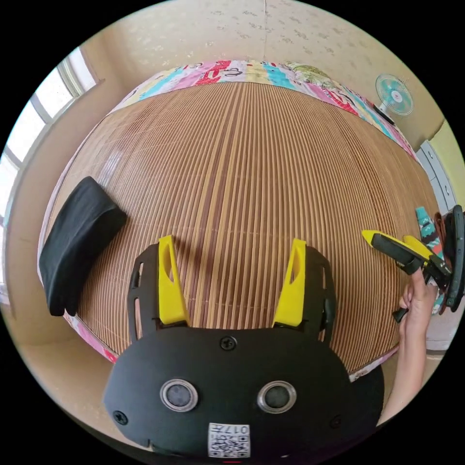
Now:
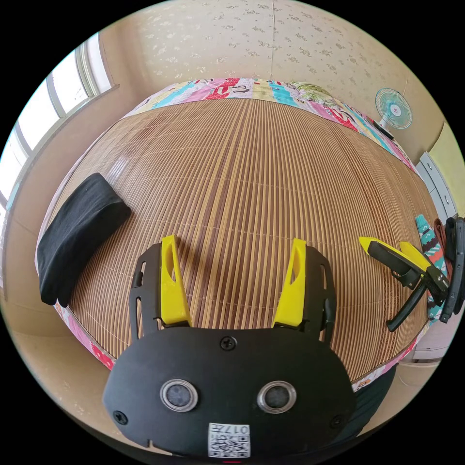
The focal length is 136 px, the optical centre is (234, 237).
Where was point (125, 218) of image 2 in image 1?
[121, 224]
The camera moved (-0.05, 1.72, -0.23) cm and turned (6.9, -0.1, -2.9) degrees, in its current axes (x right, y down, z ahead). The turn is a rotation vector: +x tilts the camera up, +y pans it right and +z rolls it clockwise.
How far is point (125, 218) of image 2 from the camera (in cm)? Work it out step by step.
In image 1: (121, 224)
Lens distortion: too large to triangulate
Estimated depth ≈ 13.7 cm
